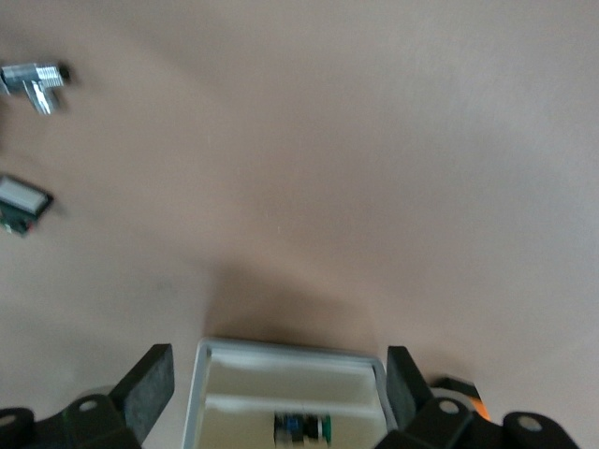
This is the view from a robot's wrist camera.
Prompt: What's the as-the-crow-flies distance from point column 289, row 199 to point column 390, row 122 (inches)? Just the number.
Response: 5.1

Prompt: What's the as-the-crow-flies distance from point column 534, row 410 to point column 229, row 412 (inches)? Just the number.
Response: 23.9

Prompt: What's the as-the-crow-flies distance from point column 448, row 39 to point column 237, row 248 (inches)? Just the number.
Response: 11.9

Prompt: Give me the depth of point column 448, row 39. Report lengths in inches. Just the number.
Response: 12.0

Prompt: Is point column 534, row 410 in front of point column 237, row 248, as seen from the camera? Write 1 for yes and 0 for no.
Response: 0

Prompt: Depth check: which is nearer the camera, point column 229, row 412 or point column 147, row 92?
Response: point column 147, row 92

Prompt: How far away from the viewer does point column 289, row 199 sit (inches)? Just the number.
Response: 15.5

Prompt: What's the distance from my viewpoint to point column 390, row 122 (inches)? Just the number.
Response: 13.6

